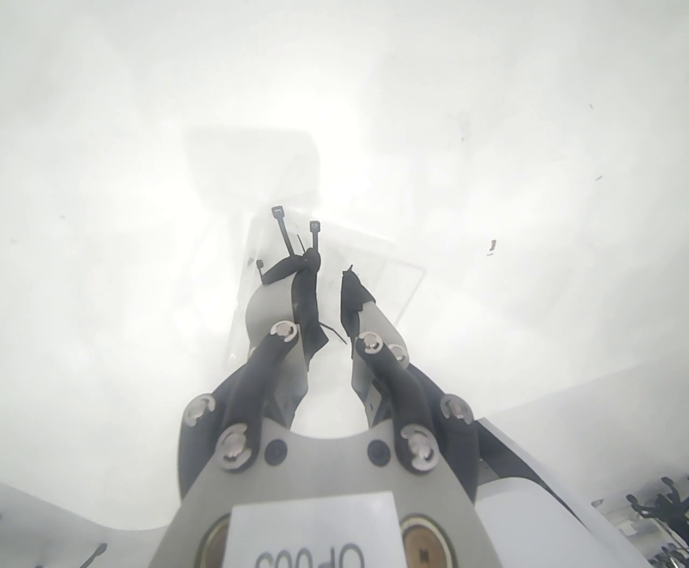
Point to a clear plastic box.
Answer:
(377, 249)

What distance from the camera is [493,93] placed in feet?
0.437

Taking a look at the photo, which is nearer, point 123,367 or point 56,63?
point 56,63

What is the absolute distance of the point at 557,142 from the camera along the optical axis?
149 mm

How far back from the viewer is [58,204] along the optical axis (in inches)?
5.23

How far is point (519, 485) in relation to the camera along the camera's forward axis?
28.5 centimetres

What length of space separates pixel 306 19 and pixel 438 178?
0.344 ft

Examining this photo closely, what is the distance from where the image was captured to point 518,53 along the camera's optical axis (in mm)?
127

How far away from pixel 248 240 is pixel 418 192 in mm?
112

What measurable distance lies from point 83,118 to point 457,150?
200mm

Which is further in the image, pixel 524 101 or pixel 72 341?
pixel 72 341

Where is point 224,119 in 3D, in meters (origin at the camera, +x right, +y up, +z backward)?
(-0.055, 0.084, -0.125)

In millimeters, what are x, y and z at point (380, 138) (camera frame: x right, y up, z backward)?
(28, 82, -137)

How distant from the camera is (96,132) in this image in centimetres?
12.1

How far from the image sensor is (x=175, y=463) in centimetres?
24.4

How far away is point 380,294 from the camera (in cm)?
18.3

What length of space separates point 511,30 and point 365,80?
0.255ft

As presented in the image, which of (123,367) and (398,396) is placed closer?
(398,396)
